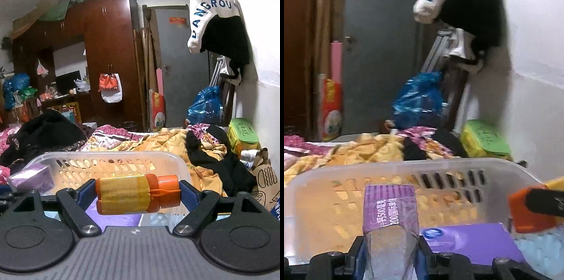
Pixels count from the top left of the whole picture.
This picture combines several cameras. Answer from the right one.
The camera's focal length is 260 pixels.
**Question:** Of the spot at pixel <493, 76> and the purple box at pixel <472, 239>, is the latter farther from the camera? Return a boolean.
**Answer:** false

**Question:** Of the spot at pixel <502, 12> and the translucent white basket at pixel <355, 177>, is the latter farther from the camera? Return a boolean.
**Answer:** false

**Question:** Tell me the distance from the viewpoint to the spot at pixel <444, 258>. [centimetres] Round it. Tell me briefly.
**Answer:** Measured from the camera, the spot at pixel <444, 258> is 10 centimetres away.

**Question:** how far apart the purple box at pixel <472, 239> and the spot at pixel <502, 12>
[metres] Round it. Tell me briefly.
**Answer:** From the purple box at pixel <472, 239> to the spot at pixel <502, 12> it is 1.32 metres.

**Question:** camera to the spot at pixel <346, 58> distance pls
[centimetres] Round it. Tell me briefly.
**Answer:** In this image, the depth of the spot at pixel <346, 58> is roughly 240 centimetres.

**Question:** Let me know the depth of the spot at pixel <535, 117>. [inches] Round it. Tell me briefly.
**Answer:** The z-distance from the camera to the spot at pixel <535, 117> is 41 inches.

